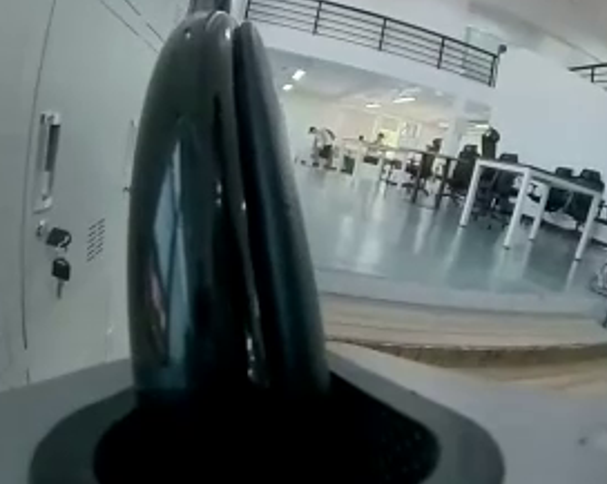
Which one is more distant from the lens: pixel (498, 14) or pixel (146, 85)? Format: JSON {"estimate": "pixel (498, 14)"}
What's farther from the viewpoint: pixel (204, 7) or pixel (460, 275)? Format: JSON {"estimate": "pixel (460, 275)"}
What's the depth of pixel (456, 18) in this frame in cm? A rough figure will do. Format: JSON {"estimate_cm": 597}
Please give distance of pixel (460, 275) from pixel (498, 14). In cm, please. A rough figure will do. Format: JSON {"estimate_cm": 697}
